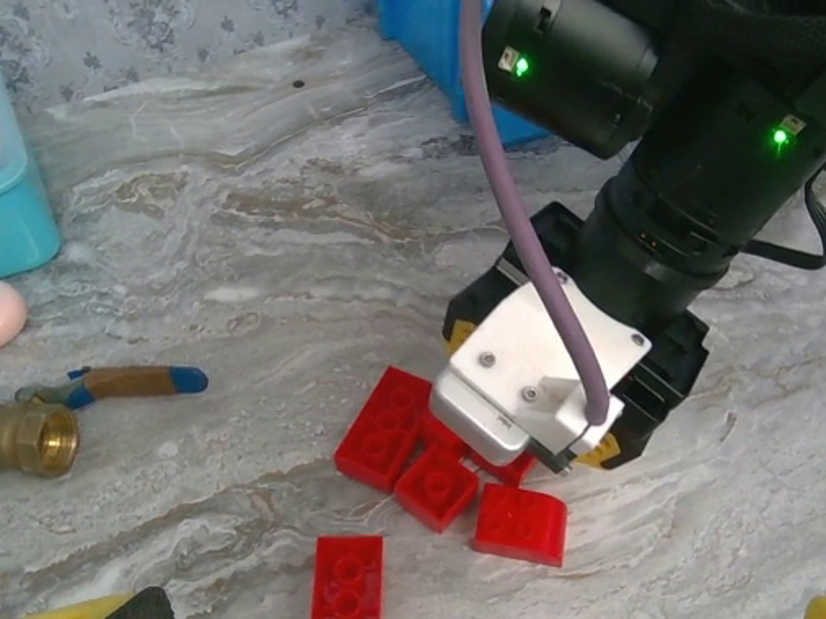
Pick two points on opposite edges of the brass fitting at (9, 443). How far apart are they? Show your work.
True size ≈ 3.3 cm
Edge pixels: (8, 469), (12, 404)
Size in pixels = √((12 − 8)² + (469 − 404)²) = 65 px
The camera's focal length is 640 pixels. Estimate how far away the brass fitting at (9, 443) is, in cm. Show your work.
Depth = focal length × true size / size in pixels = 640 × 3.3 / 65 = 32.5 cm
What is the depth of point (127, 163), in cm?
47.1
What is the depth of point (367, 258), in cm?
43.9
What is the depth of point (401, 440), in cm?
34.3
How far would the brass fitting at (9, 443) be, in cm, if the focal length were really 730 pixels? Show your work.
Depth = focal length × true size / size in pixels = 730 × 3.3 / 65 = 37.1 cm
